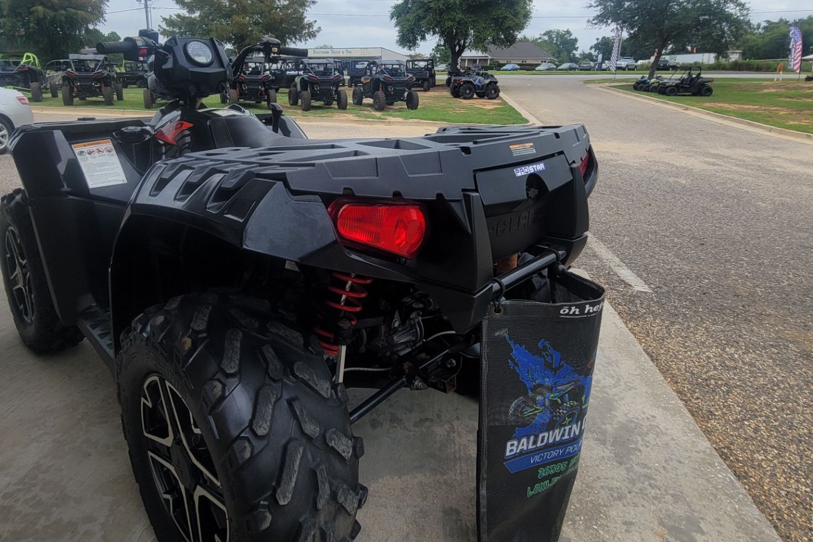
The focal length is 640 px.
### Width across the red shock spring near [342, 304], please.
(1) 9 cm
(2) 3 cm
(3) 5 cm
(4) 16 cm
(1) 9 cm

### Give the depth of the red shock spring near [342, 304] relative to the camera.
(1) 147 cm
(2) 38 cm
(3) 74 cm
(1) 147 cm

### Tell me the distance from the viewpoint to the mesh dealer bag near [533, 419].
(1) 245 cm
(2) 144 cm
(2) 144 cm

